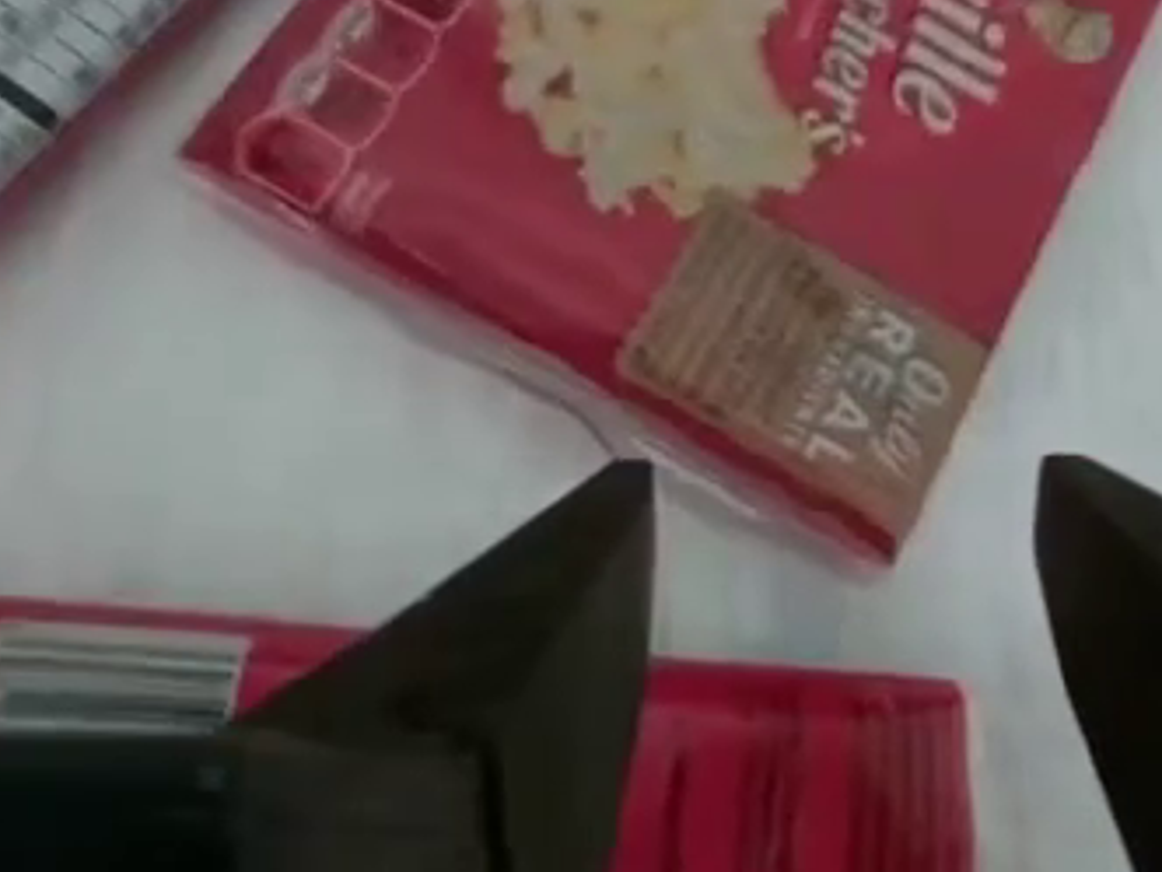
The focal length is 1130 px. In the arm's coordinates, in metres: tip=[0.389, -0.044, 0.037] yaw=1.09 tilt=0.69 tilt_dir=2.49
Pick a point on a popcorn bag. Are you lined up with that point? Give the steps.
Popcorn bag: pixel (677, 92)
Spot straight below the gripper: (769, 545)
Offset right in the picture ≈ -0.014 m
Offset up in the picture ≈ 0.059 m
Picture right, in the arm's axes = (cos(yaw), sin(yaw)) = (cos(1.09), sin(1.09)) = (0.462, 0.887)
Picture up, in the arm's axes = (-sin(yaw), cos(yaw)) = (-0.887, 0.462)
Move = offset right × picture right + offset up × picture up = -0.014 × (0.462, 0.887) + 0.059 × (-0.887, 0.462) = (-0.059, 0.015) m
New position = tip + move = (0.389, -0.044) + (-0.059, 0.015) = (0.330, -0.029) m
Length of the move = √((-0.059)² + 0.015²) = 0.061 m
Lined up (within 0.02 m)? 0.061 ≥ 0.02, so no
